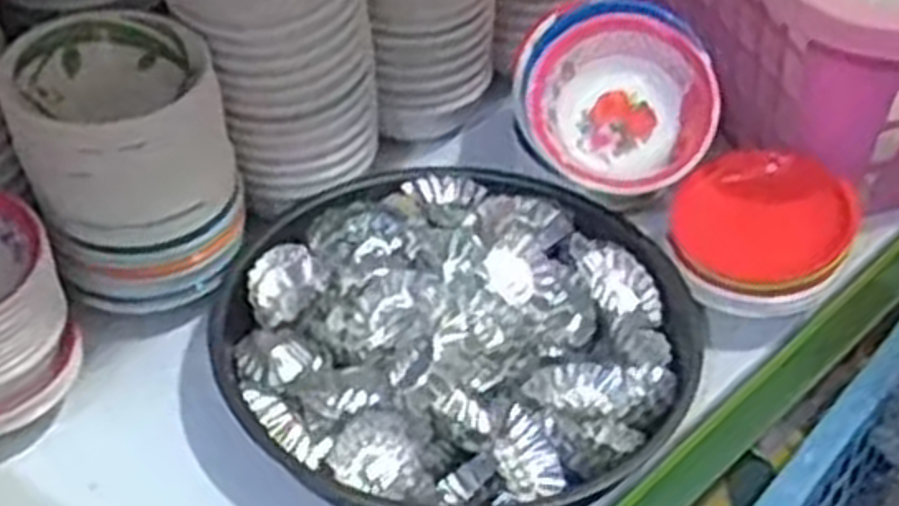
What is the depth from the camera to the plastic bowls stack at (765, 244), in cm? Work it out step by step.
Edges: (666, 228), (861, 228)
True size parallel to the image plane ≈ 9.4 cm
Size in the image = 861 - 666 = 195 px
Focal length ≈ 1260 px
Depth = focal length * true size / size in the image = 1260 * 9.4 / 195 = 60.7 cm
